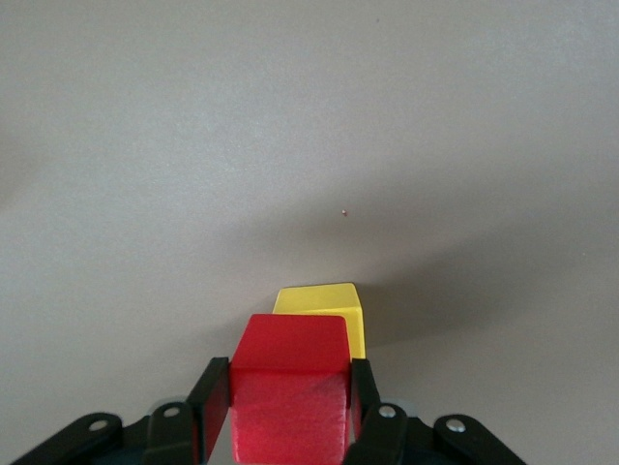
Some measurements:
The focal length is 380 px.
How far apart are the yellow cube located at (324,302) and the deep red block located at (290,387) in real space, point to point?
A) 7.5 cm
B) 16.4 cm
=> A
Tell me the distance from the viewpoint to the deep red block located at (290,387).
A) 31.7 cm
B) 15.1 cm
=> B
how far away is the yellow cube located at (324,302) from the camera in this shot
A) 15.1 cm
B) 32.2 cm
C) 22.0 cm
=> C
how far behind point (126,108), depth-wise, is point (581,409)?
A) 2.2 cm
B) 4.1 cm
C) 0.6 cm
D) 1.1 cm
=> B
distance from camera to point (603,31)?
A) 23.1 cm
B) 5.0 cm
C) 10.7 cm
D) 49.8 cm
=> A
